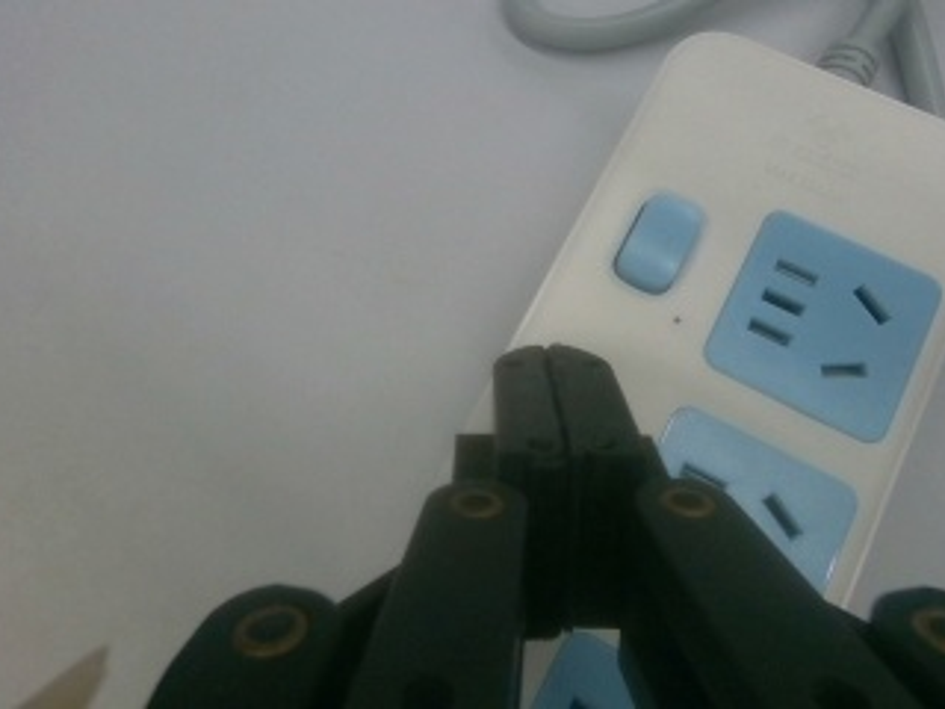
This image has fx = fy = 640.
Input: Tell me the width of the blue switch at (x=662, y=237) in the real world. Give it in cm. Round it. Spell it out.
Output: one centimetre
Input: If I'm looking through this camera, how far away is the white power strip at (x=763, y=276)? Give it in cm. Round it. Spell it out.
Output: twelve centimetres
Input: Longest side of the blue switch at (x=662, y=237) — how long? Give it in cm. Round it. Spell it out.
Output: two centimetres
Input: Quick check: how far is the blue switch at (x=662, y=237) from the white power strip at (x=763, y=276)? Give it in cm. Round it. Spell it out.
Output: two centimetres
